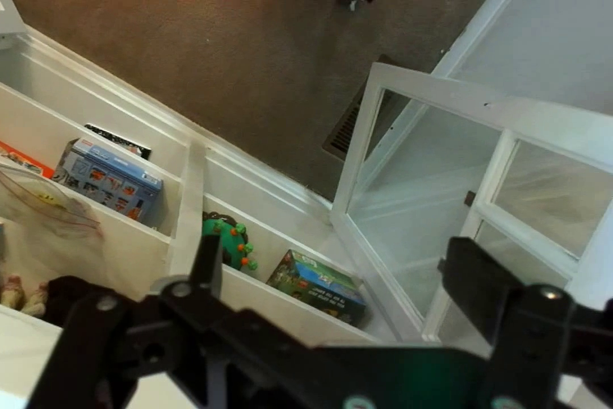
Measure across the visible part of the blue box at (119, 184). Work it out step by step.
Actual size ≈ 20.8 cm
Opposite edges: (61, 155), (156, 203)
Apparent size = √((156 − 61)² + (203 − 155)²) = 106 px
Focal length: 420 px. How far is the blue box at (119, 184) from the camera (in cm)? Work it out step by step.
Depth = focal length × actual size / apparent size = 420 × 20.8 / 106 = 82.4 cm
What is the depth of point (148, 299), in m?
0.120
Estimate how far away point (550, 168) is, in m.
0.592
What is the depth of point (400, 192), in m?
1.209
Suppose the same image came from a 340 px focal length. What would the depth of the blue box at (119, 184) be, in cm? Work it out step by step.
Depth = focal length × actual size / apparent size = 340 × 20.8 / 106 = 66.7 cm
